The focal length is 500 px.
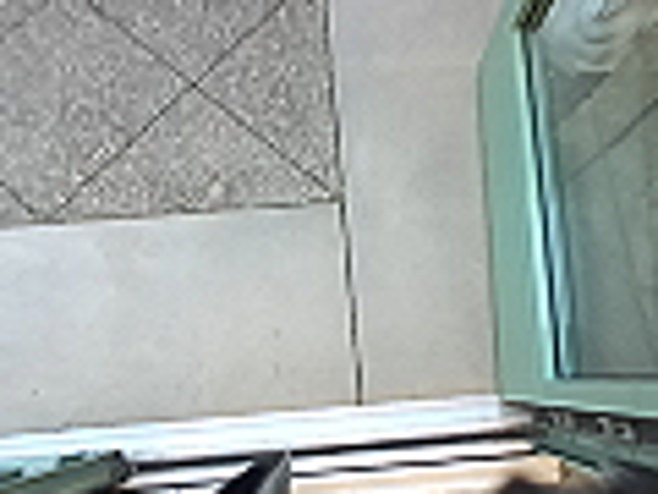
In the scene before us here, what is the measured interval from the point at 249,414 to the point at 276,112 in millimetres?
682

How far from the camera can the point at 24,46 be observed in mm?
1197

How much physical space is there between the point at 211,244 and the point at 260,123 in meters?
0.296

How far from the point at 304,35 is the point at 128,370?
0.865m

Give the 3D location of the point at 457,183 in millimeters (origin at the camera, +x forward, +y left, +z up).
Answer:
(1076, -286, 140)

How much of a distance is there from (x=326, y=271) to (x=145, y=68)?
654 mm

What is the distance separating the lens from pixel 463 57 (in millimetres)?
1148

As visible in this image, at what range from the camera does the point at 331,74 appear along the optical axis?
1.160 metres

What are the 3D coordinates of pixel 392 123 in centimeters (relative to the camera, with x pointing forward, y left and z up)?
(111.8, -14.4, 28.2)

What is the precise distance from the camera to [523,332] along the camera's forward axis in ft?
3.063

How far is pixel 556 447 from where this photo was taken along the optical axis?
3.151ft

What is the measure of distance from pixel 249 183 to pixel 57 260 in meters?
0.475

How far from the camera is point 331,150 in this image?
1.122 m

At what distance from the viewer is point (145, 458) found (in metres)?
1.101

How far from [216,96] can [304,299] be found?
1.737 ft

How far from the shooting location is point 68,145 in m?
1.182

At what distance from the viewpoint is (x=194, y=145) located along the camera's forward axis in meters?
1.157

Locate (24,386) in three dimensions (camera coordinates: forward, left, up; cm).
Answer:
(113.6, 65.0, -30.1)
